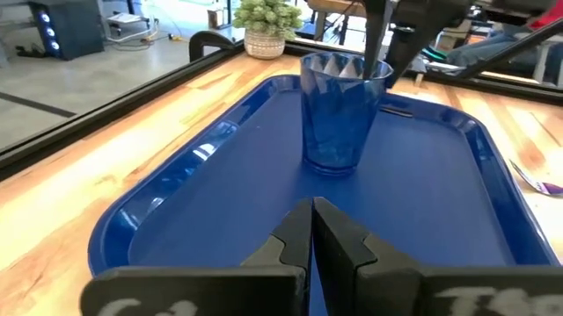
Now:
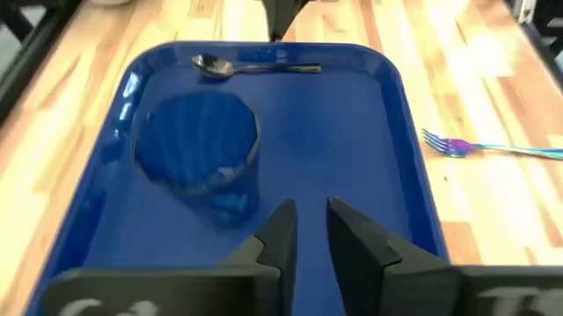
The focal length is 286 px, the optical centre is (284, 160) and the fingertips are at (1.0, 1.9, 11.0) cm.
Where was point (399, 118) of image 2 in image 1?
[488, 161]
